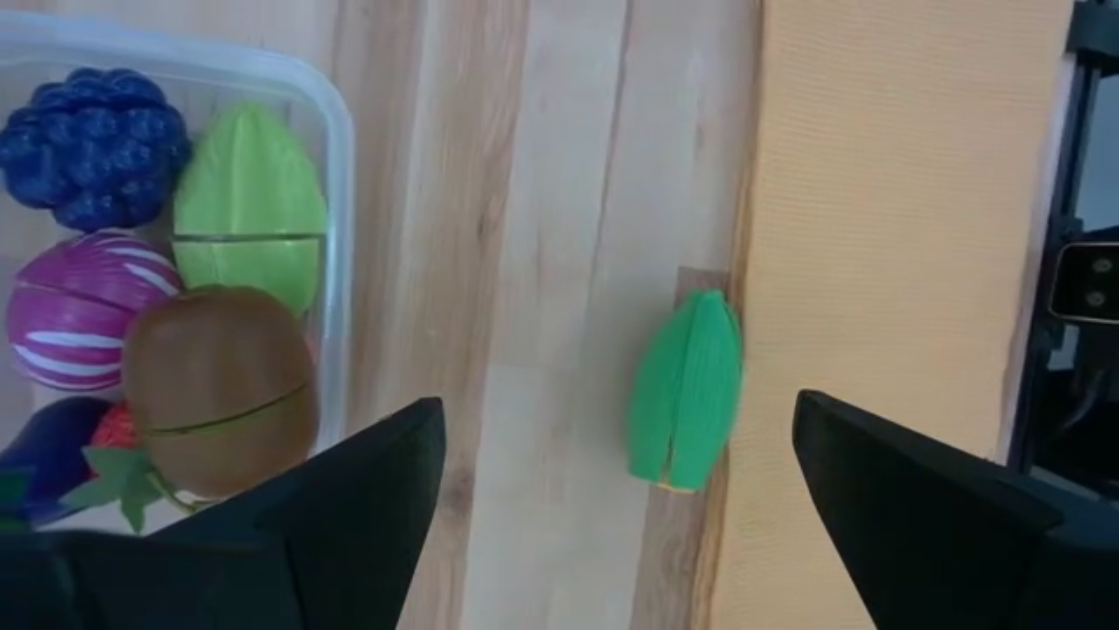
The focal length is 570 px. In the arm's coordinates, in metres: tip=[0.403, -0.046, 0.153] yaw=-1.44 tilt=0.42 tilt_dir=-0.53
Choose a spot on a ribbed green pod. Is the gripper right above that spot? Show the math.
Ribbed green pod: at (689, 370)
Where the gripper would land: (500, 355)
Offset right in the image ≈ 0.074 m
Offset up in the image ≈ -0.005 m
Image right, in the arm's axes = (cos(yaw), sin(yaw)) = (cos(-1.44), sin(-1.44)) = (0.130, -0.991)
Image up, in the arm's axes = (-sin(yaw), cos(yaw)) = (0.991, 0.130)
Move = offset right × image right + offset up × image up = 0.074 × (0.130, -0.991) + (-0.005) × (0.991, 0.130) = (0.005, -0.074) m
Goal = tip + move = (0.403, -0.046) + (0.005, -0.074) = (0.408, -0.120) m
Distance to move = √(0.005² + (-0.074)²) = 0.074 m
Lined up (within 0.02 m)? 0.074 ≥ 0.02, so no
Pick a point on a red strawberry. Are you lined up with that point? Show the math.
Red strawberry: at (114, 434)
Where the gripper would land: (500, 355)
Offset right in the image ≈ -0.130 m
Offset up in the image ≈ -0.017 m
Image right, in the arm's axes = (cos(yaw), sin(yaw)) = (cos(-1.44), sin(-1.44)) = (0.130, -0.991)
Image up, in the arm's axes = (-sin(yaw), cos(yaw)) = (0.991, 0.130)
Move = offset right × image right + offset up × image up = -0.130 × (0.130, -0.991) + (-0.017) × (0.991, 0.130) = (-0.034, 0.127) m
Goal = tip + move = (0.403, -0.046) + (-0.034, 0.127) = (0.369, 0.081) m
Distance to move = √((-0.034)² + 0.127²) = 0.131 m
Lined up (within 0.02 m)? 0.131 ≥ 0.02, so no
